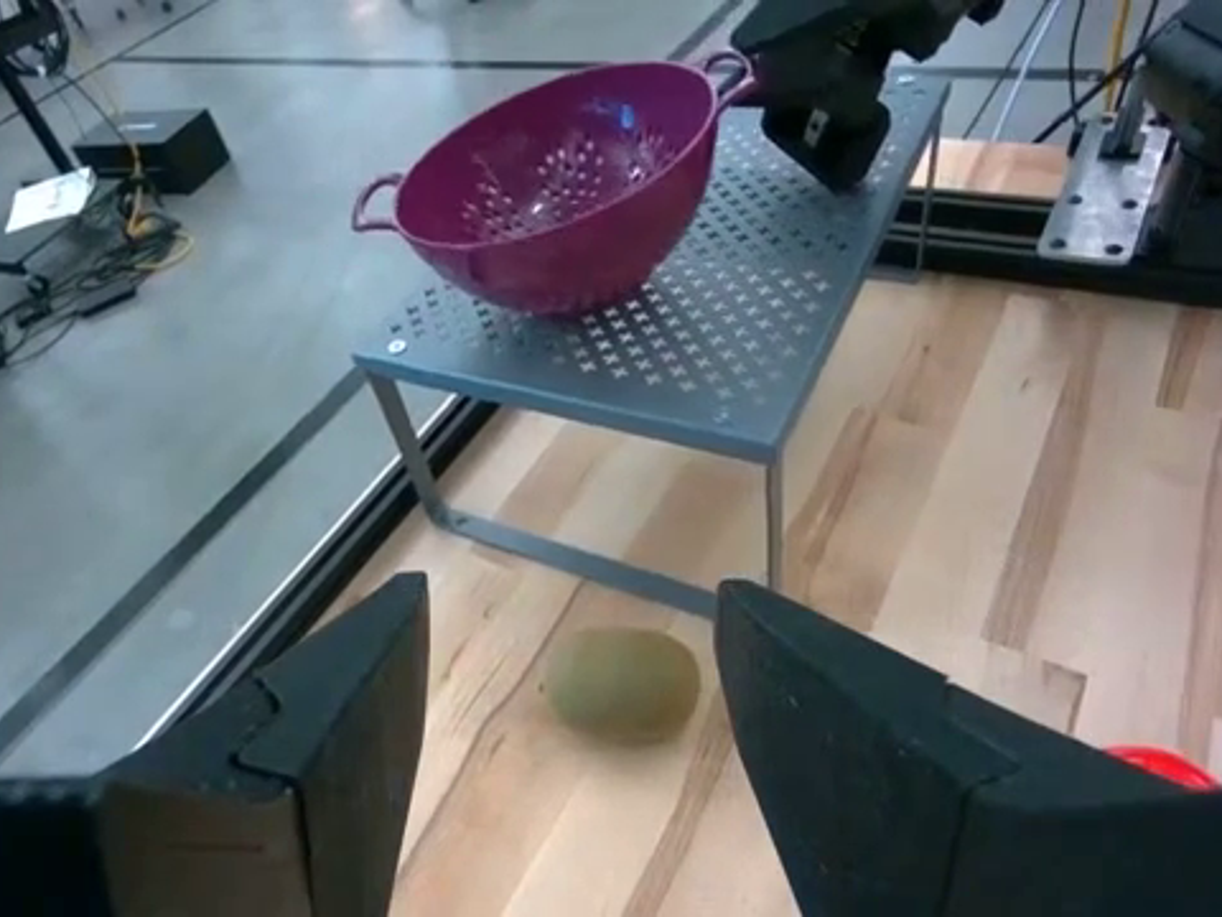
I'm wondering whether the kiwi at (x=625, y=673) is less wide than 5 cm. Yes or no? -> No.
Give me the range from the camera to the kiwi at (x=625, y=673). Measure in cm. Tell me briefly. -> The depth of the kiwi at (x=625, y=673) is 36 cm.
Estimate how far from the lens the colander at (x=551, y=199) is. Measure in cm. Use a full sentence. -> From the look of it, the colander at (x=551, y=199) is 41 cm from the camera.
